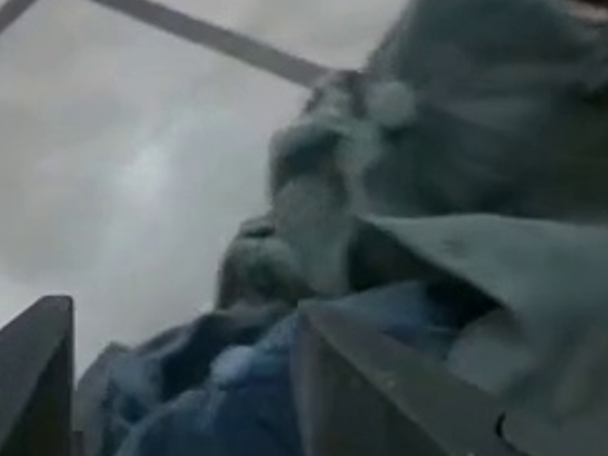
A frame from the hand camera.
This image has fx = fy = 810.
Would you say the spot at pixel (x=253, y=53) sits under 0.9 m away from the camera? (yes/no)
no
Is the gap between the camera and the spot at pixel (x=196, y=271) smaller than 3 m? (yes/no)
yes
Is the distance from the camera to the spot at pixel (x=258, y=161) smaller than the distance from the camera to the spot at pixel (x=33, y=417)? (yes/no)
no
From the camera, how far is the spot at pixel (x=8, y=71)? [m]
1.94 m
